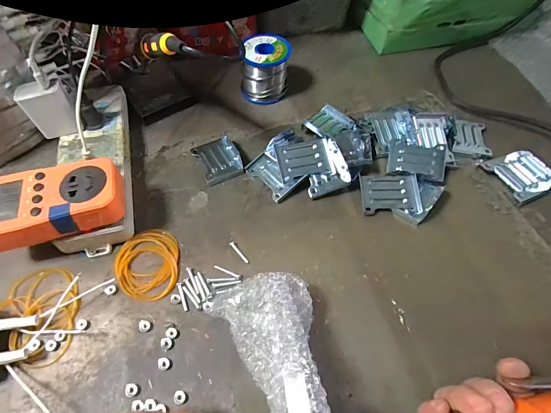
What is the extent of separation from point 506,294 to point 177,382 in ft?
1.009

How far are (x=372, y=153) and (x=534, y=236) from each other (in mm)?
178

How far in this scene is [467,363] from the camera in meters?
0.290

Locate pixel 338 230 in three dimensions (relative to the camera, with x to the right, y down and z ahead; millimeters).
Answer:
(64, 25, 351)

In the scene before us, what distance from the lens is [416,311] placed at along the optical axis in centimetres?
31.1

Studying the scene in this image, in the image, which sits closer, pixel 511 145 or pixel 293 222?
pixel 293 222

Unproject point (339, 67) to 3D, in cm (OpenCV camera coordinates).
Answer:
(9.2, -20.7, 49.8)

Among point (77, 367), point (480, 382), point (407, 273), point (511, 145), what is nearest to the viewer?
point (480, 382)

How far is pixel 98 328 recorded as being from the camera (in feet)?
0.903

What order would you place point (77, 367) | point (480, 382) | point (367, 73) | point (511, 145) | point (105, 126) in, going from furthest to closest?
point (367, 73) > point (511, 145) > point (105, 126) > point (77, 367) > point (480, 382)

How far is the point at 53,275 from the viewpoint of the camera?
29.4 centimetres

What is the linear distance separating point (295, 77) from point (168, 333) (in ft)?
1.252

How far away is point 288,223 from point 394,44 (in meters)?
0.341

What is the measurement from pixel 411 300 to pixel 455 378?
66 mm

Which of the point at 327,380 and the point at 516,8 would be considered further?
the point at 516,8

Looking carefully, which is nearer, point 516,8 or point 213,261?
point 213,261

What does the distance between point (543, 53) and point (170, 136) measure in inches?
21.40

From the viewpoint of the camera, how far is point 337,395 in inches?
10.25

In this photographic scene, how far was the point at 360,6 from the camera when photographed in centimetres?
53.4

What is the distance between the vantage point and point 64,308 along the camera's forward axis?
28.0 cm

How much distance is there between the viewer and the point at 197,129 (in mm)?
418

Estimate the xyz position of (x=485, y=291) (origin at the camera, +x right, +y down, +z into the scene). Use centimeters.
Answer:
(19.6, 8.1, 33.2)

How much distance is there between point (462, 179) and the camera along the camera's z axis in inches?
15.67
